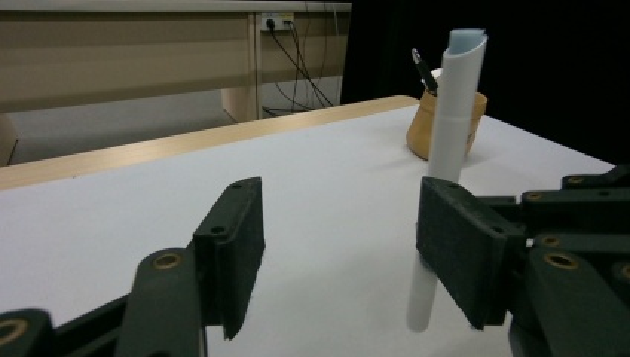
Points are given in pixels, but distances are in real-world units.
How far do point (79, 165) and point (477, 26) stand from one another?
1.105 metres

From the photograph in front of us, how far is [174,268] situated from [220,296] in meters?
0.015

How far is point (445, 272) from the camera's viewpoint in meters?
0.091

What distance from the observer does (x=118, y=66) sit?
135.4 centimetres

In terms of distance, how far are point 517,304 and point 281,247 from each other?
21.7cm

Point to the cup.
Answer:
(427, 127)

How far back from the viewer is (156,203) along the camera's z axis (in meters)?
0.311

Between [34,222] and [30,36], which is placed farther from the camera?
[30,36]

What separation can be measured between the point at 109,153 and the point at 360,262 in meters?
0.359

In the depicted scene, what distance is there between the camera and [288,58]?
5.669 ft

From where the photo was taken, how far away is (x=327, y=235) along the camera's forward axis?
288 mm

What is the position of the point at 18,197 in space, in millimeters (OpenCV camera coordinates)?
(-281, 17, 303)

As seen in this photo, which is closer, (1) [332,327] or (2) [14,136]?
(1) [332,327]

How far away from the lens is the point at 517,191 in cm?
36.9

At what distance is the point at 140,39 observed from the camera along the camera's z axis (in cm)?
134.8

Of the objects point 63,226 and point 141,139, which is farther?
point 141,139

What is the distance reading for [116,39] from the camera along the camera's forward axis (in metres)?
1.304

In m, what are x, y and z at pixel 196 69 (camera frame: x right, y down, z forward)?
(-0.564, -0.523, 1.535)

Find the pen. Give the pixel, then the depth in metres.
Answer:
[453,134], 0.123 metres
